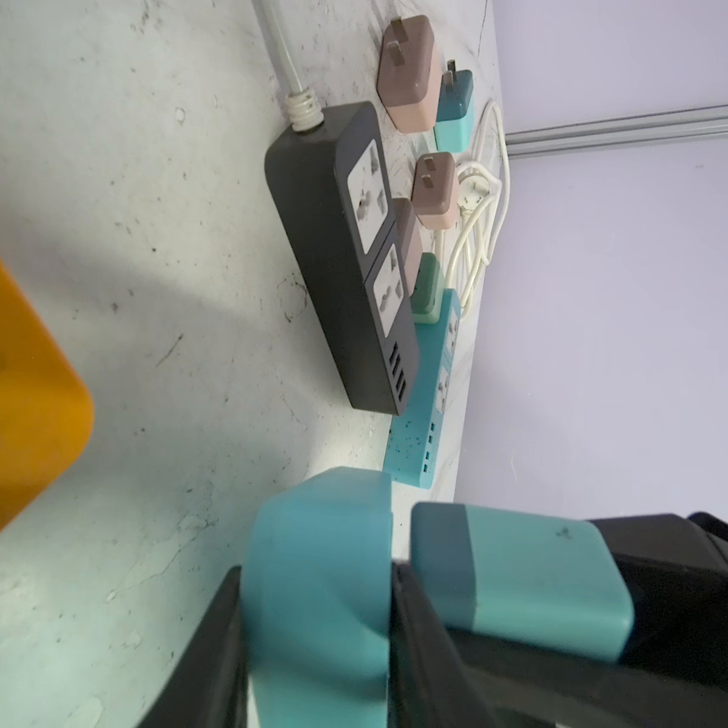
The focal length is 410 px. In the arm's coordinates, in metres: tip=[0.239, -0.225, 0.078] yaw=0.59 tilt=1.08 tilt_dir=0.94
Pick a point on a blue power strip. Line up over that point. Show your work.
Blue power strip: pixel (413, 441)
Spot straight below the gripper: (132, 518)
Gap right in the image ≈ 0.234 m
Gap up in the image ≈ -0.047 m (measured parallel to the ground, though from here the point appears above the landing spot)
Image right, in the arm's axes = (cos(yaw), sin(yaw)) = (cos(0.59), sin(0.59)) = (0.831, 0.556)
Image up, in the arm's axes = (-sin(yaw), cos(yaw)) = (-0.556, 0.831)
Move = gap right · image right + gap up · image up = 0.234 · (0.831, 0.556) + (-0.047) · (-0.556, 0.831) = (0.221, 0.091) m
New position = tip + move = (0.239, -0.225) + (0.221, 0.091) = (0.460, -0.134) m
Distance to move = √(0.221² + 0.091²) = 0.239 m
Already lined up (within 0.02 m)? 0.239 ≥ 0.02, so no
